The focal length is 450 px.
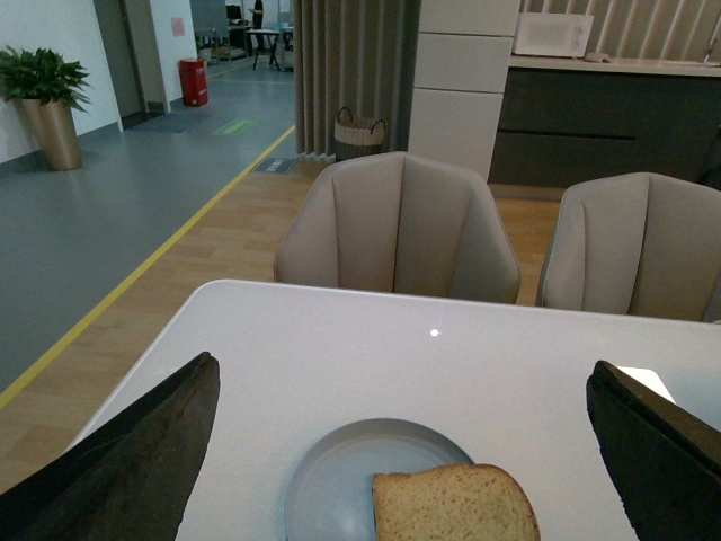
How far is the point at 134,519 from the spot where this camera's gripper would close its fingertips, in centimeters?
5.7

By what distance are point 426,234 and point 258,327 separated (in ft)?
1.255

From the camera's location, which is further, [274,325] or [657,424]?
[274,325]

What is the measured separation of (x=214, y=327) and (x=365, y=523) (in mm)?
402

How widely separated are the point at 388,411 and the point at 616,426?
1.587ft

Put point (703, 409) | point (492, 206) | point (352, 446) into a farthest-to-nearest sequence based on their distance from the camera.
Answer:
point (492, 206)
point (703, 409)
point (352, 446)

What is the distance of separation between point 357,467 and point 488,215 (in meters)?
0.556

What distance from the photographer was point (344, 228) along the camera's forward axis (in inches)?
34.99

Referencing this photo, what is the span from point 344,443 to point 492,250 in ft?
1.642

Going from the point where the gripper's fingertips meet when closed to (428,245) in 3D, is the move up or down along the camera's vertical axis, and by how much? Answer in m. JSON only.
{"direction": "up", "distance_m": 0.084}

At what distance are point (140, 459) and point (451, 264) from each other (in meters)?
0.864

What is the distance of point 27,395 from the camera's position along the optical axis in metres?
1.499

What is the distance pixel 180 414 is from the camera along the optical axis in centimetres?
8.1

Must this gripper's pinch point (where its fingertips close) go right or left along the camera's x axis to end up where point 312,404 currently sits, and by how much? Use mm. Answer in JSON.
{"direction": "left", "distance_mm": 68}

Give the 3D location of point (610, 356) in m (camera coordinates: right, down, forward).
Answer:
(0.370, 0.118, 0.659)

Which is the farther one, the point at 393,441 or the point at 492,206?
the point at 492,206

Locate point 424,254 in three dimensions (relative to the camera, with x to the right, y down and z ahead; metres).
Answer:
(0.130, -0.045, 0.908)

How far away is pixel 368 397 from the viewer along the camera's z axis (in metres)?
0.575

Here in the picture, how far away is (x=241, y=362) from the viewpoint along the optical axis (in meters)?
0.632

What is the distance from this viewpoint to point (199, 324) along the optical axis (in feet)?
2.342

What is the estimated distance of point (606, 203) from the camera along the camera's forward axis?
85.0cm

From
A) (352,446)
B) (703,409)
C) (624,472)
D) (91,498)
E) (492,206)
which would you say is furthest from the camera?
(492,206)

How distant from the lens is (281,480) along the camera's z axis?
464 mm

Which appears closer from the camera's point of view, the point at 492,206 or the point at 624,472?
the point at 624,472

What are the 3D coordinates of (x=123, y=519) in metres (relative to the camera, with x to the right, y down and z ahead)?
(-0.036, 0.037, 0.067)

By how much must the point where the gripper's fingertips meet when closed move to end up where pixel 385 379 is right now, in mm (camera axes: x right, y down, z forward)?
(27, 117, 505)

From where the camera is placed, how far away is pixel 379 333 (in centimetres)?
70.3
